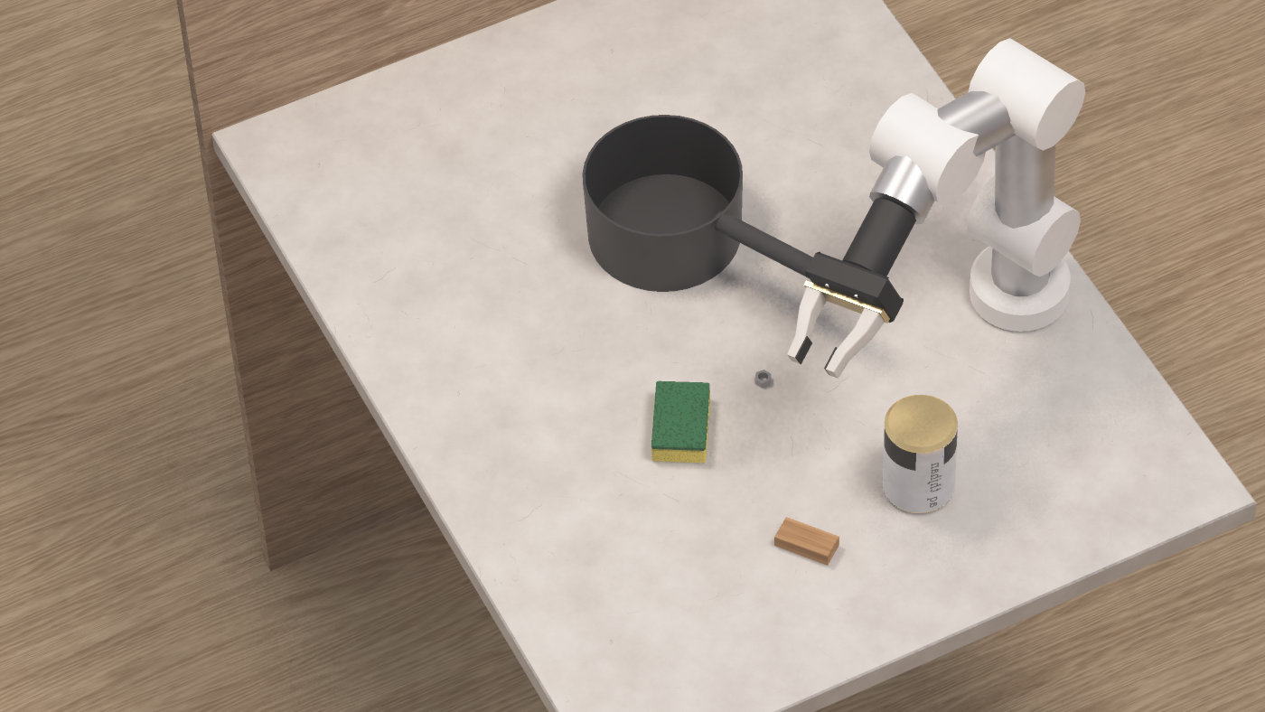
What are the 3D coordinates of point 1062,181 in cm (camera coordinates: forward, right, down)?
(594.6, 56.6, -23.0)

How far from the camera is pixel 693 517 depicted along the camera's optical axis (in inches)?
181.37

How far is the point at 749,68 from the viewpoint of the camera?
4990 millimetres

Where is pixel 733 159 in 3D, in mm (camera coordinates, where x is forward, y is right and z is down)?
(4799, 107, -209)

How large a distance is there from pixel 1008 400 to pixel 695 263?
364mm

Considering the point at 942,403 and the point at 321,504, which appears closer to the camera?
the point at 942,403

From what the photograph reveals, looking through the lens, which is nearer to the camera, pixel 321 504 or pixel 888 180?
pixel 888 180

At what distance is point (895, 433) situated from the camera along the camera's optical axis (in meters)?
4.53

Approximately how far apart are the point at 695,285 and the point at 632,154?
0.17 meters

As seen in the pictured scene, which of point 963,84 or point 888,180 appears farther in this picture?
point 963,84

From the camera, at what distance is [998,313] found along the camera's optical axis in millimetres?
4729

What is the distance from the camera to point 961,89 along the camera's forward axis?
605.1 centimetres

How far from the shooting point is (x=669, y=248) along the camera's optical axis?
4.74 m

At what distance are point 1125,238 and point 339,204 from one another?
138.5 cm

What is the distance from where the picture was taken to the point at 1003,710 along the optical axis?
17.801 ft

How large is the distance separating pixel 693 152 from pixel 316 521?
93.8cm

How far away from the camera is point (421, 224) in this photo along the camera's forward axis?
4.86m
